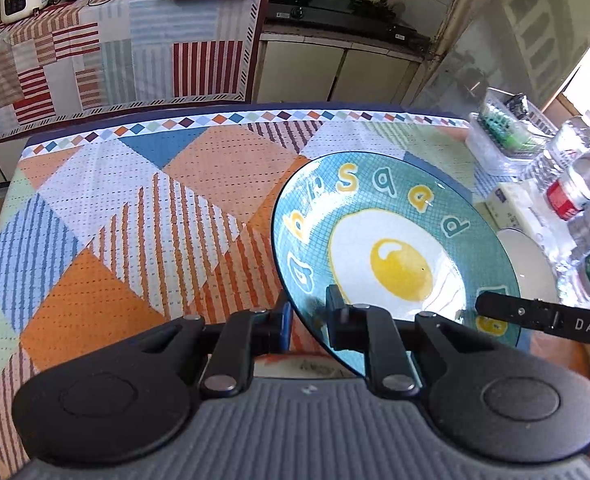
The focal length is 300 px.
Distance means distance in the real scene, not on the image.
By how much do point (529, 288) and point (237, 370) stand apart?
1.176ft

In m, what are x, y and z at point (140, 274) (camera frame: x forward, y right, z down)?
(0.249, -0.140, 0.032)

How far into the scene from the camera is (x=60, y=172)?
284 millimetres

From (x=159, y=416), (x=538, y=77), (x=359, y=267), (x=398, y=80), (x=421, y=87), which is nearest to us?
(x=159, y=416)

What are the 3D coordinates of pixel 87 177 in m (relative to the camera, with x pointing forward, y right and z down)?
(0.289, -0.243, -0.069)

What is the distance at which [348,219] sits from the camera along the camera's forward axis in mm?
207

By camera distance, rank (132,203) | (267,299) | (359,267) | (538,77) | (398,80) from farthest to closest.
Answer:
(398,80) > (538,77) > (132,203) > (267,299) > (359,267)

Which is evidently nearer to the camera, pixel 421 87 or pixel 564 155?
pixel 564 155

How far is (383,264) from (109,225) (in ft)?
0.848

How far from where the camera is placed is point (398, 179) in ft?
0.729

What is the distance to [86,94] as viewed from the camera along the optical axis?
830 mm

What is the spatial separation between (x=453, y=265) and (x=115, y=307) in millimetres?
282

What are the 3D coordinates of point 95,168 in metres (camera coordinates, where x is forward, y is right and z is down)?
(0.297, -0.238, -0.081)

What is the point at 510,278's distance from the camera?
18.3 centimetres

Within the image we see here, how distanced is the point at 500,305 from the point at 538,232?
23.3 cm

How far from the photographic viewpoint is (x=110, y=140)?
0.322m

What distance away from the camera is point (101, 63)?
76.0cm

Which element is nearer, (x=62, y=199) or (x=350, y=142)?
(x=62, y=199)

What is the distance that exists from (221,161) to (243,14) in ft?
2.644

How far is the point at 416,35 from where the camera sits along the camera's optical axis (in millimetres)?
1024

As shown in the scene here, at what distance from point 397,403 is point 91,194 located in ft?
1.123

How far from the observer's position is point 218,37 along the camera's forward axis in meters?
0.846

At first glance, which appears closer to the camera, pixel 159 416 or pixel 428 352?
pixel 159 416
